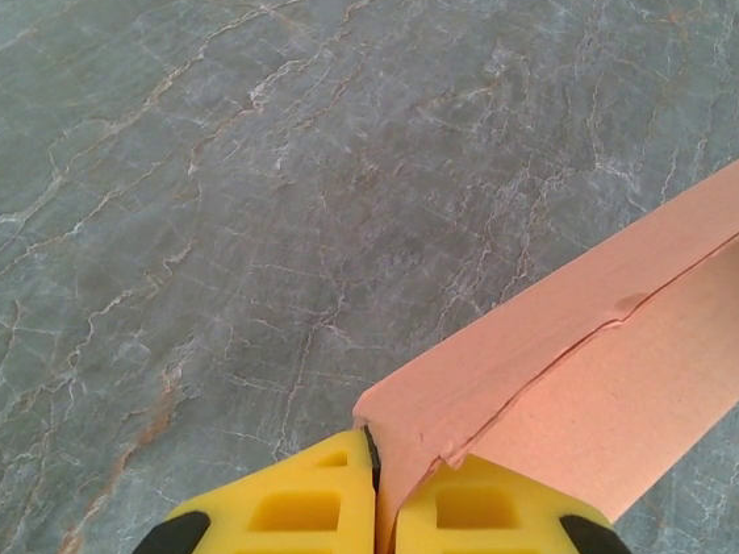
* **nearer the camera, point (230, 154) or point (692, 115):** Point (230, 154).
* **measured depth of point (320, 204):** 9.3 in.
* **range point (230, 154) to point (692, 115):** 10.5 in.
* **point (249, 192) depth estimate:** 9.1 in.
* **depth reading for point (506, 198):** 10.0 in.
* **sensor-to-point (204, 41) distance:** 10.4 in.
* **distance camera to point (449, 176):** 10.0 in.
